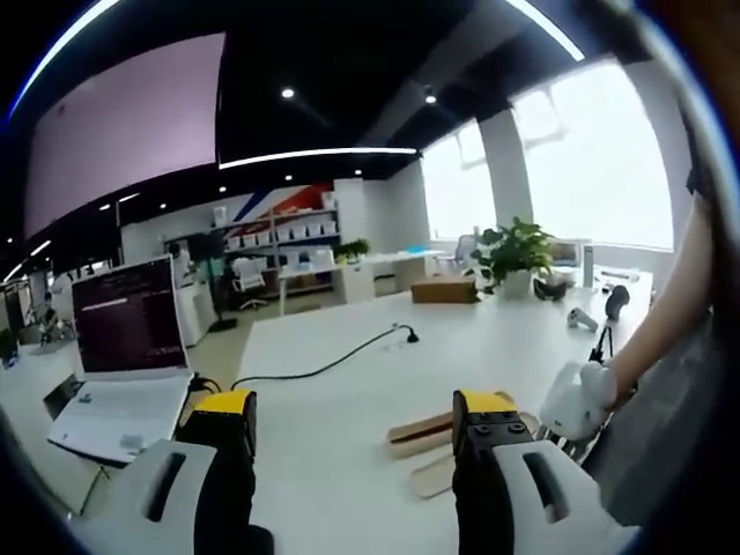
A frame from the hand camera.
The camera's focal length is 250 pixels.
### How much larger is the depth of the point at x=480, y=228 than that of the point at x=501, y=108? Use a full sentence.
The point at x=480, y=228 is farther from the camera than the point at x=501, y=108 by 1.19 m.

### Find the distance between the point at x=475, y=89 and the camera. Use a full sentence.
From the lens, the point at x=475, y=89 is about 2.13 m away.

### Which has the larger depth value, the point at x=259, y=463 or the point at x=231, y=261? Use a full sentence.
In this photo, of the point at x=259, y=463 and the point at x=231, y=261, the more distant one is the point at x=231, y=261.

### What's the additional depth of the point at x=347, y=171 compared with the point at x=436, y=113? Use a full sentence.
Compared with the point at x=436, y=113, the point at x=347, y=171 is farther from the lens by 2.96 m.

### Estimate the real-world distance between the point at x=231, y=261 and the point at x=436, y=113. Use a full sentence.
The actual distance between the point at x=231, y=261 and the point at x=436, y=113 is close to 5.36 m.

